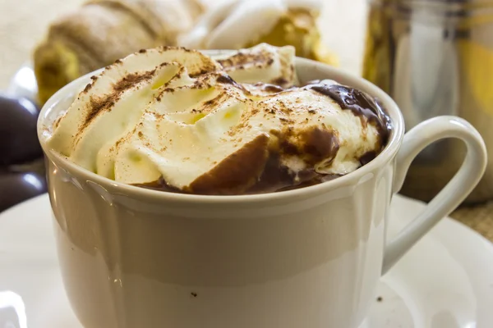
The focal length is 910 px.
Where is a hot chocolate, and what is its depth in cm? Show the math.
Pixel: (218, 123)
Edges: (58, 120), (389, 128)
Apparent size = sqrt((389 - 58)^2 + (128 - 120)^2) = 331 px
Real size: about 7.3 cm
Depth = focal length * real size / apparent size = 910 * 7.3 / 331 = 20.1 cm
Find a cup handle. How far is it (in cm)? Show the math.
Pixel: (448, 192)
Edges: (385, 272), (463, 120)
Apparent size = sqrt((463 - 385)^2 + (272 - 120)^2) = 171 px
Real size: about 4.2 cm
Depth = focal length * real size / apparent size = 910 * 4.2 / 171 = 22.4 cm
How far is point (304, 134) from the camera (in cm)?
19.3
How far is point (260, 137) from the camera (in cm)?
19.1
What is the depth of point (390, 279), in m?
0.250
